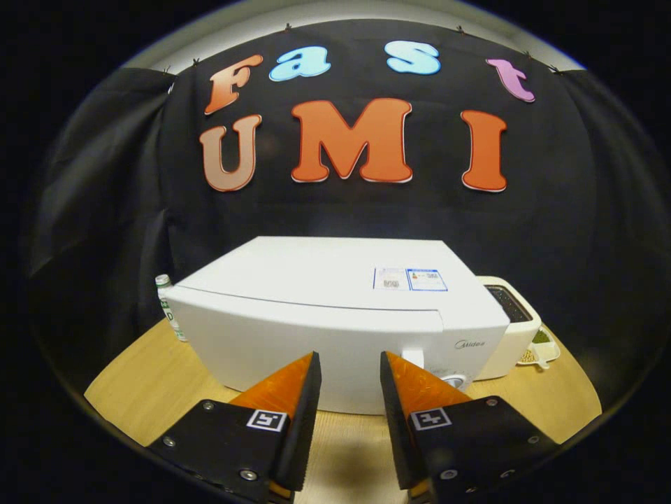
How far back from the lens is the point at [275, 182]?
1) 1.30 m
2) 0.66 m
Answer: 2
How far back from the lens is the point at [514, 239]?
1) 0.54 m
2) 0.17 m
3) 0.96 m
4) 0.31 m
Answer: 1
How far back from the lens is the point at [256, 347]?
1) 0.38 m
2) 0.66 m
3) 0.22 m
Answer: 3
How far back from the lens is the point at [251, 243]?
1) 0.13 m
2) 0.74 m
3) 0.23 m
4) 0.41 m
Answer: 4
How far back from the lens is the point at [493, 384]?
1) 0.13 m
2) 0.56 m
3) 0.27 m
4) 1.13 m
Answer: 3
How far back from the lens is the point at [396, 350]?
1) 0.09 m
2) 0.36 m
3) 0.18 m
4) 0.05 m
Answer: 3
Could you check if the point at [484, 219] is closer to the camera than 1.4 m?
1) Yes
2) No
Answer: 1
